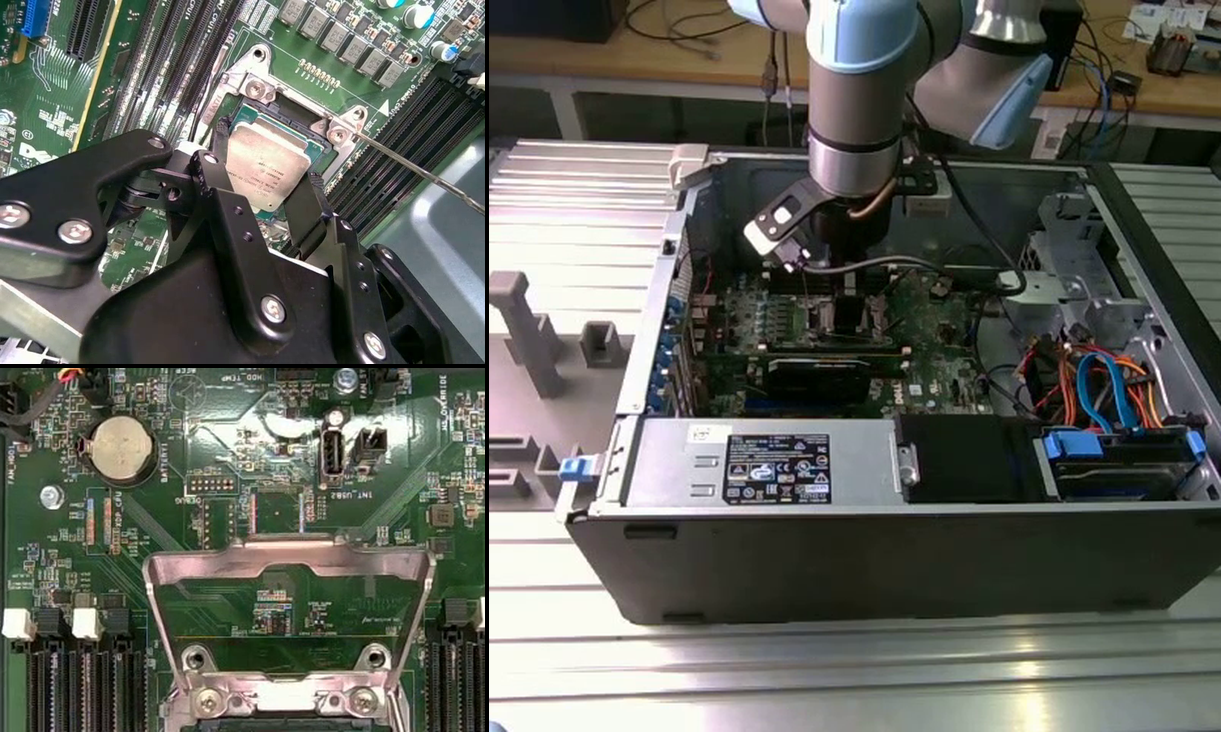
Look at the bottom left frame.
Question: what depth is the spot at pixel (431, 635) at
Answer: 6.1 in

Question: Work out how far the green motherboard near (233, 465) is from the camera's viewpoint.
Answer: 6.6 in

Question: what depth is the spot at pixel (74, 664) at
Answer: 6.3 in

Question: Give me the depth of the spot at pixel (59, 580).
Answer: 6.6 in

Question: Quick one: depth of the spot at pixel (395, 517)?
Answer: 6.4 in

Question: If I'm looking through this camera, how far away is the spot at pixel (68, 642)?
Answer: 6.2 in

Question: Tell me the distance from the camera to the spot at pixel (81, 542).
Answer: 6.6 in

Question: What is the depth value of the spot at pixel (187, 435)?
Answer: 6.7 in

